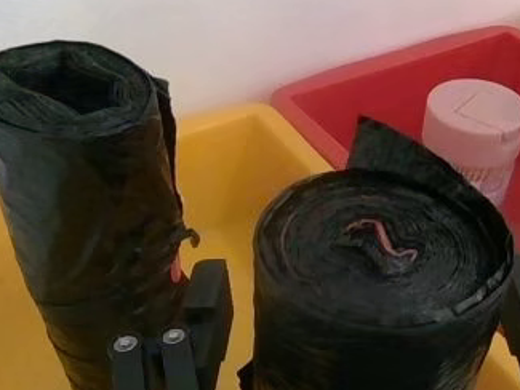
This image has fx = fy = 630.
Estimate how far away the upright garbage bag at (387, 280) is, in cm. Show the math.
Actual size ≈ 4.9 cm
Endpoints: (255, 269), (506, 290)
Size in pixels = √((506 − 255)² + (290 − 269)²) = 252 px
Depth = focal length × actual size ÷ size in pixels = 630 × 4.9 ÷ 252 = 12.2 cm
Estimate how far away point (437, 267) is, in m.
0.12
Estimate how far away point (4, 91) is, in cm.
16.1
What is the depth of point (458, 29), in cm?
41.7
